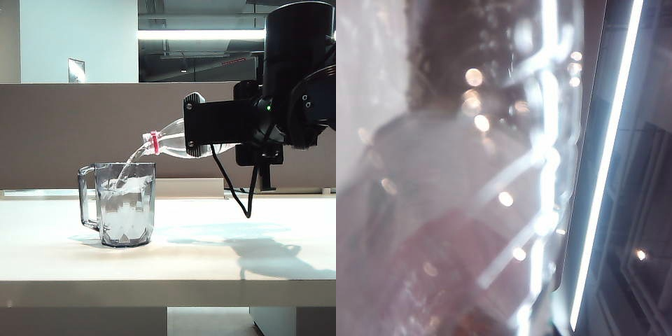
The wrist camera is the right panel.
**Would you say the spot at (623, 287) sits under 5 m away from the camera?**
yep

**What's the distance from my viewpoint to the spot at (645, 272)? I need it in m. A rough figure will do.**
3.5

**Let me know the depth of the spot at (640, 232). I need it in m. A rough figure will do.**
3.5

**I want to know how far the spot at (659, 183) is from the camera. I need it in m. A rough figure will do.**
3.2

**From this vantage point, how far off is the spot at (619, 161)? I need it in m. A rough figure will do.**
3.5

